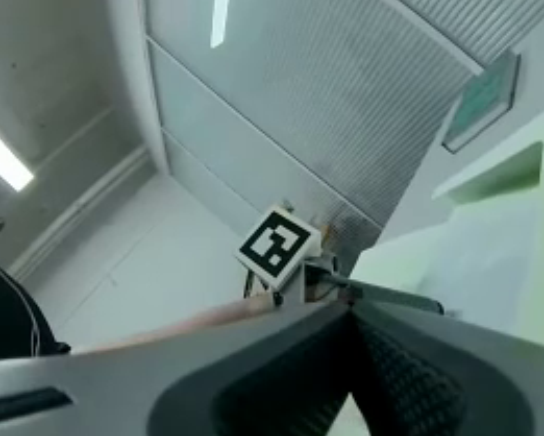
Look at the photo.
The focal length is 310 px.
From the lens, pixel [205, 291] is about 3.731m away.
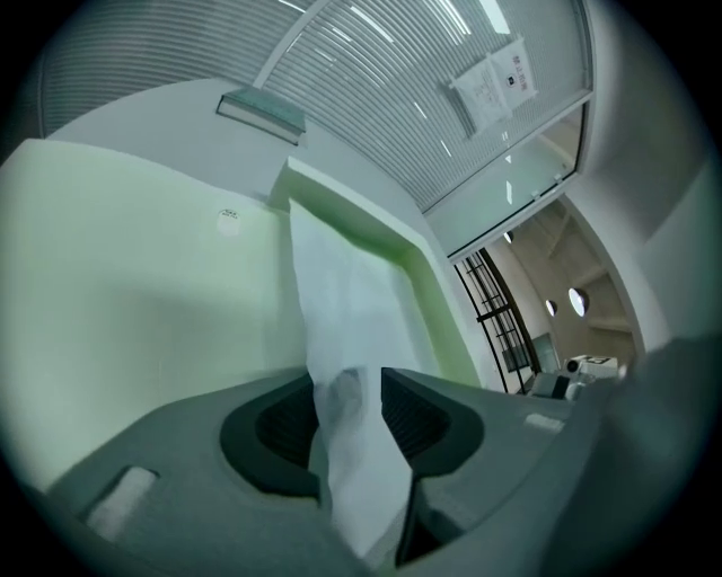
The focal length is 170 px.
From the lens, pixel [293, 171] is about 0.117m away.
